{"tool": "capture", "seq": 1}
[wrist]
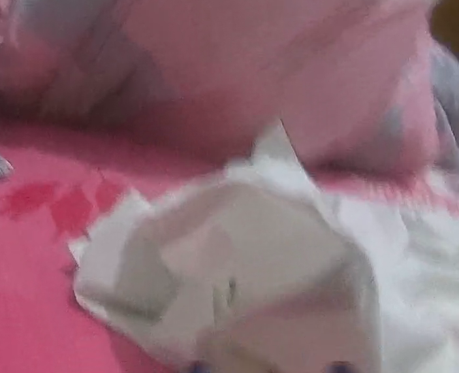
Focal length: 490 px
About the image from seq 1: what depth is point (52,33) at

roughly 42.7 cm

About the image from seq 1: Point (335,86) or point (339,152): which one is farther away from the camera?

point (339,152)

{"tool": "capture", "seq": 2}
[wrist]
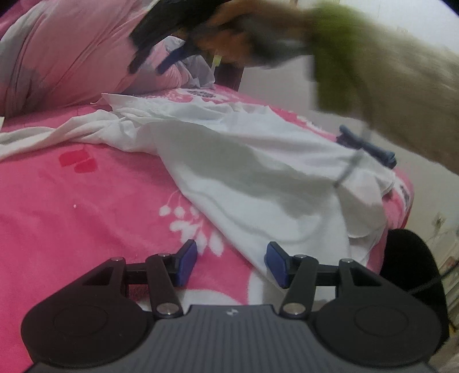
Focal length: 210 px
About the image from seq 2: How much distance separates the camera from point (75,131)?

roughly 24.4 cm

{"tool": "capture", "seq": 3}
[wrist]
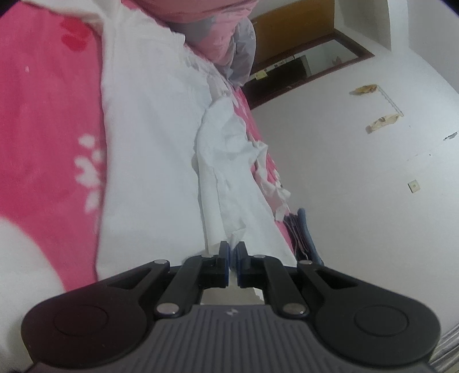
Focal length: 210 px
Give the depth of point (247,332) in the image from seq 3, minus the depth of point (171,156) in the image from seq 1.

-49.7 cm

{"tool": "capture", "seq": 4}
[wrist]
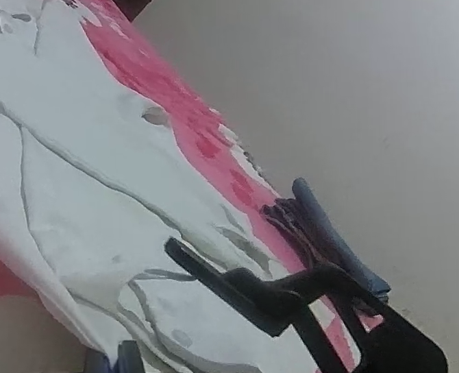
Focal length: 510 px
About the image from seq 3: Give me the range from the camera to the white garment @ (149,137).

roughly 18.6 cm

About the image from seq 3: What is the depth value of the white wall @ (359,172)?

roughly 144.0 cm

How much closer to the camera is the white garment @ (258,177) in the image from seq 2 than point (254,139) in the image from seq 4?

167.4 cm

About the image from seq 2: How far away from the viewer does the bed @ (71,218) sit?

roughly 14.2 cm

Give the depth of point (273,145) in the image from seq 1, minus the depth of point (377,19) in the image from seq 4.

-121.1 cm

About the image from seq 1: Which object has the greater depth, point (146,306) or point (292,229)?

point (146,306)

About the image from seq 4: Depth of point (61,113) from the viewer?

roughly 39.8 cm

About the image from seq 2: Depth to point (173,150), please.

roughly 23.0 cm

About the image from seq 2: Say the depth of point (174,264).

roughly 10.0 cm

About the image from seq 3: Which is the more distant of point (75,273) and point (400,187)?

point (400,187)

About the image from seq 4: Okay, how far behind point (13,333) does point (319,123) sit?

roughly 160.0 cm

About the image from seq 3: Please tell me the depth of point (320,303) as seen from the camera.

roughly 6.4 cm

